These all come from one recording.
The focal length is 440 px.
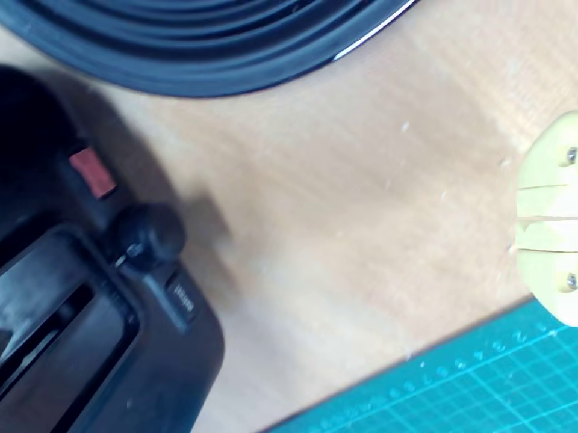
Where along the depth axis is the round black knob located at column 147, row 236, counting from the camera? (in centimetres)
23.7 centimetres
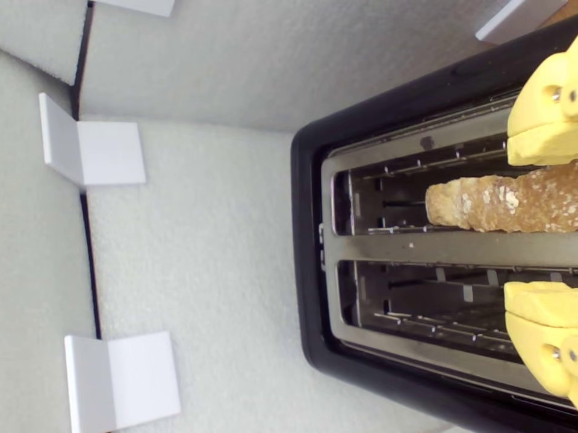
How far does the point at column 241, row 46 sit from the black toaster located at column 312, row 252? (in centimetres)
22.6 centimetres
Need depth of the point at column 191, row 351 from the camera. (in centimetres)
42.2 centimetres
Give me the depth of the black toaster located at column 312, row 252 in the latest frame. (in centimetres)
40.5 centimetres
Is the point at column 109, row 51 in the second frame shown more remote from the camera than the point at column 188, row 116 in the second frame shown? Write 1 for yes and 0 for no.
0
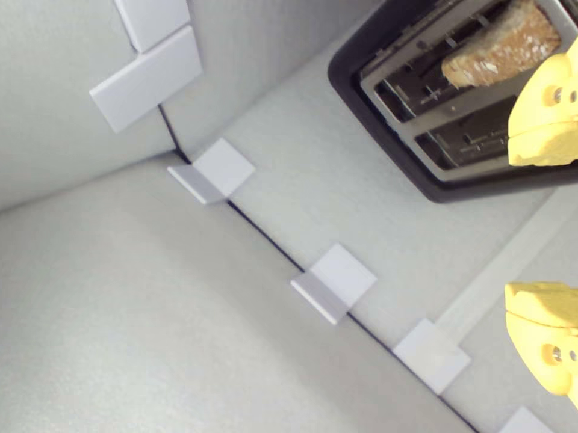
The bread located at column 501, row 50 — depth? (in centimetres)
34.3 centimetres
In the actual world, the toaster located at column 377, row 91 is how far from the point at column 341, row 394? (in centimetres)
33.2 centimetres
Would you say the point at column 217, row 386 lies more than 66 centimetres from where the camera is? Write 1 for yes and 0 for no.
0
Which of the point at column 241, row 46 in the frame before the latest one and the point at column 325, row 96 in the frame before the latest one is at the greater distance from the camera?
the point at column 325, row 96 in the frame before the latest one
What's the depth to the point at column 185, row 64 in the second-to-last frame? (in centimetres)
46.3 centimetres
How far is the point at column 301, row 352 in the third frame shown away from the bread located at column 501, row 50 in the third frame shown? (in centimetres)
33.3 centimetres
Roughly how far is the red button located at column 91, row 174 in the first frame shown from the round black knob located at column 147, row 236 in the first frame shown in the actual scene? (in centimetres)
4.5 centimetres
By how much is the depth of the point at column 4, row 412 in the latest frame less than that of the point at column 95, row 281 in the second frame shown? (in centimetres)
7.9 centimetres
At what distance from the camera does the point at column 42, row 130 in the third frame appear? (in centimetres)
43.8 centimetres
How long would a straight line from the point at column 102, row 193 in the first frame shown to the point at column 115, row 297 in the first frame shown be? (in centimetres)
5.7 centimetres
